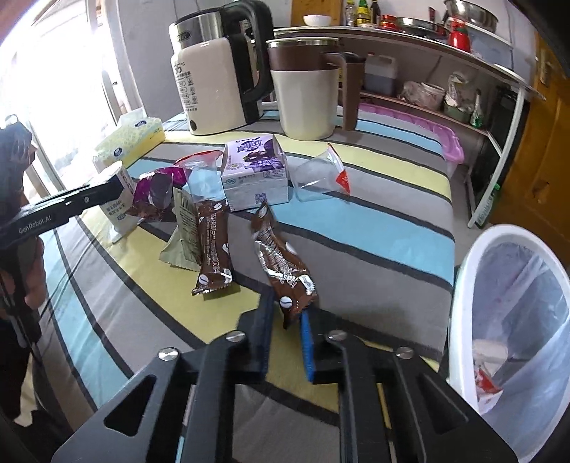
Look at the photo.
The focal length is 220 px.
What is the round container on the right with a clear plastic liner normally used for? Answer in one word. Rubbish
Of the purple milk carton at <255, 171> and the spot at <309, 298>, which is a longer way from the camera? I think the purple milk carton at <255, 171>.
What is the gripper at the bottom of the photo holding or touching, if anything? It seems to be holding or touching a brown packet by its lower end.
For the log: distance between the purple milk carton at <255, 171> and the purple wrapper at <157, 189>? About 8.6cm.
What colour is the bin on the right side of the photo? The bin on the right is white.
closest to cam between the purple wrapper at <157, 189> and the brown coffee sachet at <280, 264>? The brown coffee sachet, it seems.
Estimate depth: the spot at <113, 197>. The camera is 16.1cm from the spot at <113, 197>.
